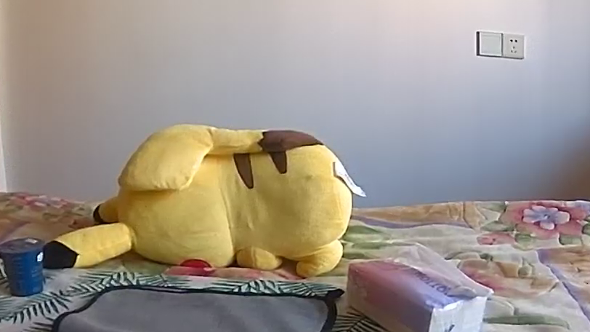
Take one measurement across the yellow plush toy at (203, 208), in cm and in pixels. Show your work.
Real size ~ 21.5 cm
Opposite edges: (202, 260), (207, 126)
Size in pixels = sqrt((207 - 202)**2 + (260 - 126)**2) = 134 px
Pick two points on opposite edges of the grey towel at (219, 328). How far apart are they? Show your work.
Real size ~ 29.9 cm
Opposite edges: (54, 326), (330, 330)
Size in pixels = sqrt((330 - 54)**2 + (330 - 326)**2) = 276 px
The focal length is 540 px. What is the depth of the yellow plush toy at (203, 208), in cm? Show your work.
Depth = focal length * real size / size in pixels = 540 * 21.5 / 134 = 86.6 cm
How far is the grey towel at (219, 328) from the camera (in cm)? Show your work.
Depth = focal length * real size / size in pixels = 540 * 29.9 / 276 = 58.5 cm
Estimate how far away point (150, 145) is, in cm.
83.5
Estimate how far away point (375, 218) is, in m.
1.057
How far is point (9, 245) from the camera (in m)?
0.671
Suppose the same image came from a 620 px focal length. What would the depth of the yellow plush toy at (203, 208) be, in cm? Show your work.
Depth = focal length * real size / size in pixels = 620 * 21.5 / 134 = 99.5 cm
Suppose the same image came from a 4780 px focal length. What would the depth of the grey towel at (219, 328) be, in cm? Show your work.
Depth = focal length * real size / size in pixels = 4780 * 29.9 / 276 = 517.8 cm
